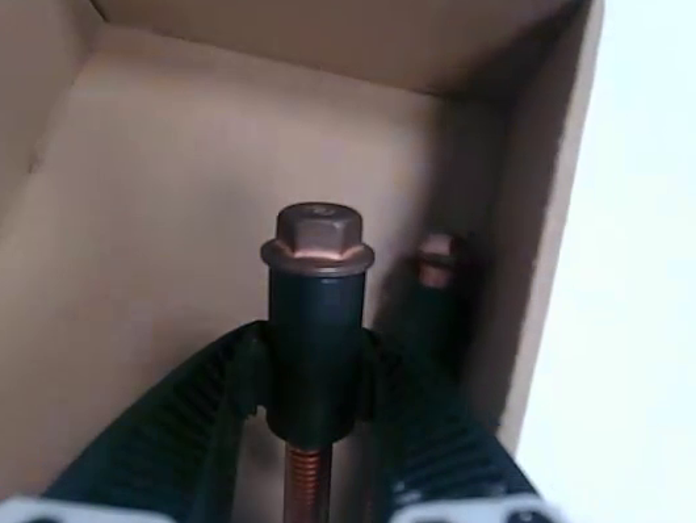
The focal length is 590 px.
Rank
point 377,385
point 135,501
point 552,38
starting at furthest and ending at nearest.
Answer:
point 552,38
point 377,385
point 135,501

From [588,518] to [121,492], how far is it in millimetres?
139

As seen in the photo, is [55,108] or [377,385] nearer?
[377,385]

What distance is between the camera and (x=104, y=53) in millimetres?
230

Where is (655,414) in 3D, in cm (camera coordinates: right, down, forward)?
(9.1, 4.5, 17.8)

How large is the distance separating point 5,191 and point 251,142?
0.088 metres

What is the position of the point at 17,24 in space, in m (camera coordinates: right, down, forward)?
(-0.111, -0.080, 0.196)

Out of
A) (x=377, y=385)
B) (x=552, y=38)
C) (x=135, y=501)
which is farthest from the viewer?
(x=552, y=38)

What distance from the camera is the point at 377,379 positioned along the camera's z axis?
0.118m

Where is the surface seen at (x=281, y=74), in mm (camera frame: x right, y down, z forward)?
(-25, -71, 225)

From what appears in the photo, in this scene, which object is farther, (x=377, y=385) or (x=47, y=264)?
(x=47, y=264)

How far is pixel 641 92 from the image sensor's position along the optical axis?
0.213 metres

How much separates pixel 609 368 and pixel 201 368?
5.02 inches

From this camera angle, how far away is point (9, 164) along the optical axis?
0.681 feet

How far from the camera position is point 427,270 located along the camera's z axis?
0.186 m

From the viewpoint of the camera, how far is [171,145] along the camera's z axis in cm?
21.7

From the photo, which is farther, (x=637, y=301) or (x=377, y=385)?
(x=637, y=301)

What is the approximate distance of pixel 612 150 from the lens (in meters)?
0.208

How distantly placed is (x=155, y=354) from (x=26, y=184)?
0.273 feet

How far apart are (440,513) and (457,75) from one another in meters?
0.165

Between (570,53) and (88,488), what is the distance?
0.524ft

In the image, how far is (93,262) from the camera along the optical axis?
20.4 cm

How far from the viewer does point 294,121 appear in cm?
21.8
